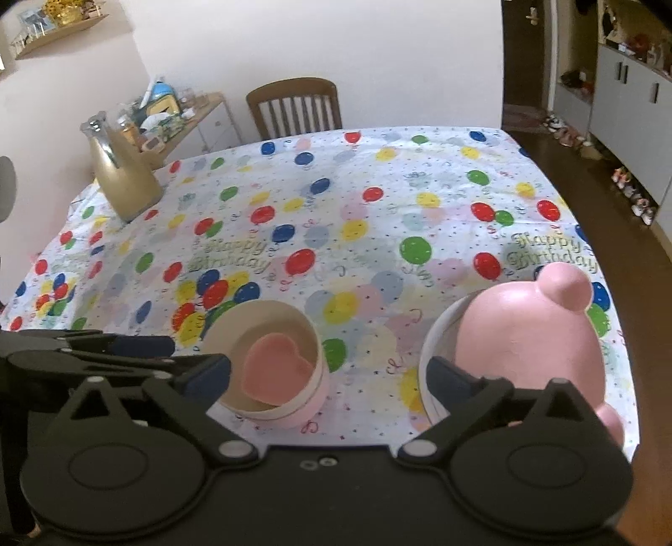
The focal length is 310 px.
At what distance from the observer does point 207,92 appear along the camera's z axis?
1.209 meters

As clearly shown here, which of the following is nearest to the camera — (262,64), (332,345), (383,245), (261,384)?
(261,384)

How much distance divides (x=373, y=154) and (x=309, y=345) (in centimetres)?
48.1

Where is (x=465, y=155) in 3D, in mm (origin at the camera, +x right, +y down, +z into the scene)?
(279, -269, 559)

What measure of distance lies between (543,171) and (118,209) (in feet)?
7.533

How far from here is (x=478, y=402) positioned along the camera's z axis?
0.073 meters

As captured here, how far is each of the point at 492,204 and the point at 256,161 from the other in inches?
20.67

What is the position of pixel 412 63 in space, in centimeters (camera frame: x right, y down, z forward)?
(35.1, -94.6, 104.6)

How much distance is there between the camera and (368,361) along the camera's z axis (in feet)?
1.104

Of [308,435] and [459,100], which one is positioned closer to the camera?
[308,435]

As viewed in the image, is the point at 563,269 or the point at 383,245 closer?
the point at 563,269

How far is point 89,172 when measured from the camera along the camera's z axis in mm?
778

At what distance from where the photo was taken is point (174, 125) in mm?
958

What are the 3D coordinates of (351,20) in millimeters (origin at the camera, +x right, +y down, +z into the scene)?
(91, -1080, 927)

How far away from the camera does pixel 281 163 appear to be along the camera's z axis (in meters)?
0.662

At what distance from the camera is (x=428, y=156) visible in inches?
22.64

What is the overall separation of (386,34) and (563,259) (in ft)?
3.827

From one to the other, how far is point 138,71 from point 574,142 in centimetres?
302.1

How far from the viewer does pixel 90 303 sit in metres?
0.491

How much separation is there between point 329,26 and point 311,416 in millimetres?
1369

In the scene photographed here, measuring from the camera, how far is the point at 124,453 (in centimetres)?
4.6

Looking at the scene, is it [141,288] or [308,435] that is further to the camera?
[141,288]

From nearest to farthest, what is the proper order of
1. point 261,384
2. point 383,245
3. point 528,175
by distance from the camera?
point 261,384
point 383,245
point 528,175
